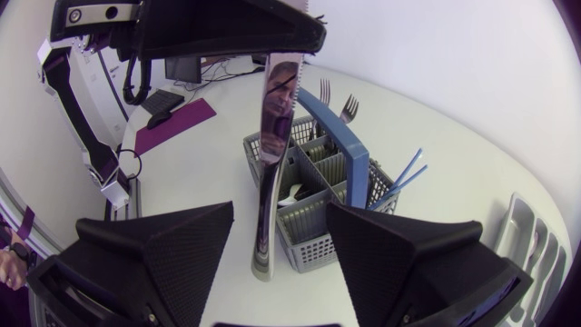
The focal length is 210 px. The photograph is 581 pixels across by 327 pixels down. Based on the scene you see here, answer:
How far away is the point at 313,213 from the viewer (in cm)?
26.0

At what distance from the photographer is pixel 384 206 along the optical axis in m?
0.23

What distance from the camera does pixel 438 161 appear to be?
383 millimetres

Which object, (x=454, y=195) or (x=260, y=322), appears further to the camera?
(x=454, y=195)

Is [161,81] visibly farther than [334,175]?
Yes

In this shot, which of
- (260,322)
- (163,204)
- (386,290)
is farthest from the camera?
(163,204)

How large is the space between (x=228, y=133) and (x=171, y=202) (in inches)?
10.67

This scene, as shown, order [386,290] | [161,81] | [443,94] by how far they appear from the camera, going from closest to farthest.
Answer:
[386,290], [443,94], [161,81]

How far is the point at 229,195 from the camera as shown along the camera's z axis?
1.360 feet

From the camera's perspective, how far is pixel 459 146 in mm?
399

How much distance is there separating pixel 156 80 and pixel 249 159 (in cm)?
251.6

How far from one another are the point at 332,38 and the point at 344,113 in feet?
2.20

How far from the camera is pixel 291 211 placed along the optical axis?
24.8 centimetres

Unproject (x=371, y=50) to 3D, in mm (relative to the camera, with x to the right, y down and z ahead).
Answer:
(341, -393, 666)

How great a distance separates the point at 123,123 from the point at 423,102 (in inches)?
123.18

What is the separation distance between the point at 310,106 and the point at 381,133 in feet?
1.22

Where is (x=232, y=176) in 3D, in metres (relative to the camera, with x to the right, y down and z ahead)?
(-0.112, 0.053, 0.457)

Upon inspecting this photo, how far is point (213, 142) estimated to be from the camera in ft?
1.91

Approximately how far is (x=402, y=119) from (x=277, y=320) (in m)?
0.58

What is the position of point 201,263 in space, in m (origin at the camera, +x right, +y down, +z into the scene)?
(-0.032, 0.045, 0.070)

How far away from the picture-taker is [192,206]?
40.4 cm

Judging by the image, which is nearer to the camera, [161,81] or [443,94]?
[443,94]

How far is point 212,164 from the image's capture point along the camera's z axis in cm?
50.2
